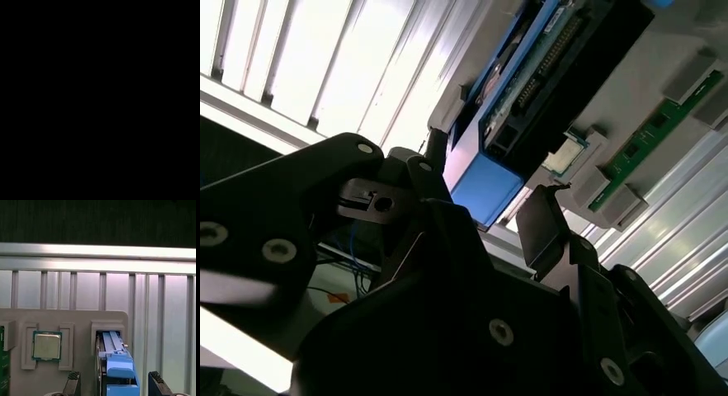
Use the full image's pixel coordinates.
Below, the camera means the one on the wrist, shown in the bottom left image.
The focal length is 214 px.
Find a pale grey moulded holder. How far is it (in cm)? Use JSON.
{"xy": [85, 317], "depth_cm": 28.0}
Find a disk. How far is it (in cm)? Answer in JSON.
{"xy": [116, 369], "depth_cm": 12.8}
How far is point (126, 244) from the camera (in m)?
1.103
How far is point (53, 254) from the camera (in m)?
0.289
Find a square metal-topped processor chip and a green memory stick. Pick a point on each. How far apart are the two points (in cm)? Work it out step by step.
Square metal-topped processor chip: pixel (47, 345), depth ≈ 26.6 cm
Green memory stick: pixel (3, 366), depth ≈ 26.3 cm
Gap in the image plane ≈ 5.9 cm
Depth gap = 26.6 - 26.3 = 0.3 cm
Total distance = √(gap in the image plane² + depth gap²) = √(5.9² + 0.3²) = 5.9 cm
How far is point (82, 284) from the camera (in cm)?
28.9
